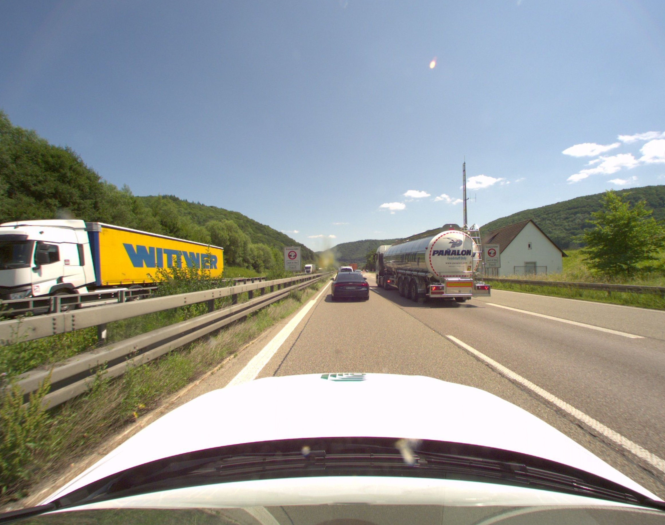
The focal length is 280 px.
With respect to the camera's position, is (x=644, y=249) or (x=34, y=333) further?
(x=644, y=249)

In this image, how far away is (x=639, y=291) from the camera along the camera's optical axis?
10.5m

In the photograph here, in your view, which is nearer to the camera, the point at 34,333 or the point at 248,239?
the point at 34,333

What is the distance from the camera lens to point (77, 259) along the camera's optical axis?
11.8 m

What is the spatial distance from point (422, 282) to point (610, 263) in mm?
13608

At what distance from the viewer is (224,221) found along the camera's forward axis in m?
66.7

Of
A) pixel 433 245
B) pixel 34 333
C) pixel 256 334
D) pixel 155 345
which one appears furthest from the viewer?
pixel 433 245

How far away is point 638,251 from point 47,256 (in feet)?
101

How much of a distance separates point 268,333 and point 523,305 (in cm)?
1004

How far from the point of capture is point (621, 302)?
10887 millimetres

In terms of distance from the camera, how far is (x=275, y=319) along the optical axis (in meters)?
8.29

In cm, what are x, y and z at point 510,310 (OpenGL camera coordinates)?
(637, -171, -977)

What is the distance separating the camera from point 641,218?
628 inches

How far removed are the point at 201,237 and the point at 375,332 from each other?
5037 cm

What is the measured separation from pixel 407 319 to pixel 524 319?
11.0 feet

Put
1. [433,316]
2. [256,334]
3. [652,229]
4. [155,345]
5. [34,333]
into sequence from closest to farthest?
[34,333] < [155,345] < [256,334] < [433,316] < [652,229]

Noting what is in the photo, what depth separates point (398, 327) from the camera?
7253 millimetres

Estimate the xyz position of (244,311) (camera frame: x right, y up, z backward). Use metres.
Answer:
(-2.14, -1.18, -6.81)

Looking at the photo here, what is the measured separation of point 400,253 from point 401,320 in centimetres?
884

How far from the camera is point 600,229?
1679 centimetres

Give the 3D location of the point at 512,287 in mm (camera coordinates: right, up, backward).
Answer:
(12082, -1656, -18335)

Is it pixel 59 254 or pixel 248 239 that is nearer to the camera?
pixel 59 254

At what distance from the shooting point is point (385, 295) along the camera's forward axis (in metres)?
16.4
